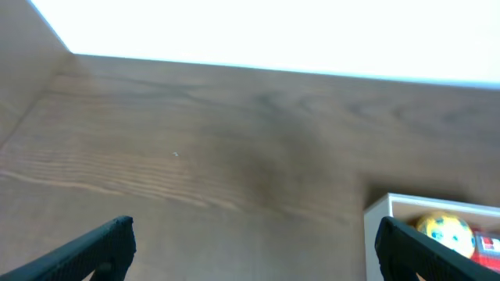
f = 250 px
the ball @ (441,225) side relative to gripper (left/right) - right
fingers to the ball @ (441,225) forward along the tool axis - 18.0 cm
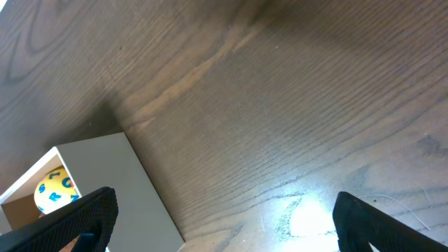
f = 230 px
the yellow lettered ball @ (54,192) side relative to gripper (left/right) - left
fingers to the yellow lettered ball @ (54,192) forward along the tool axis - 15.1 cm
